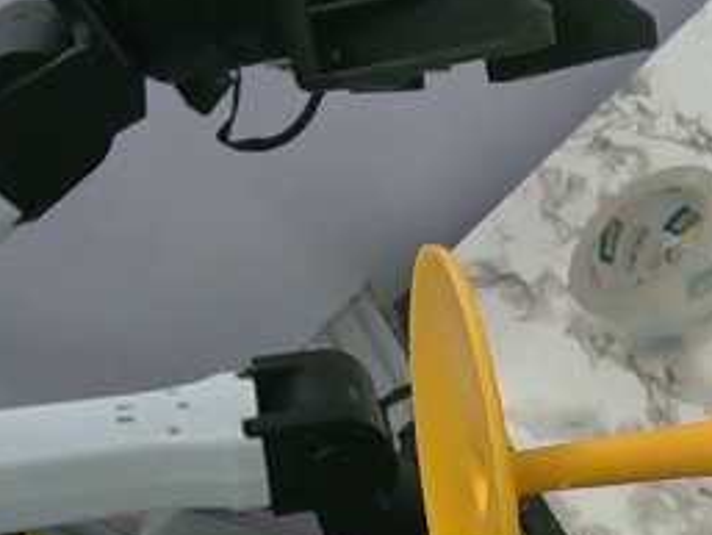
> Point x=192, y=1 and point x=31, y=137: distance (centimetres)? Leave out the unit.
9.0
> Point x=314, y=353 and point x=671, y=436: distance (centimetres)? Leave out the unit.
44.9
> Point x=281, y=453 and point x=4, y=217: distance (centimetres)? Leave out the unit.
17.3
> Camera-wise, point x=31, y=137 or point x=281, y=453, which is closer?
point x=31, y=137
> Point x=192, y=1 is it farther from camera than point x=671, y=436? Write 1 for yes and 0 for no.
1
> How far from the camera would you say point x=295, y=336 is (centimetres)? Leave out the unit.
91.9
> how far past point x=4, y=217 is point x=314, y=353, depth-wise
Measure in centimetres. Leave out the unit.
11.6
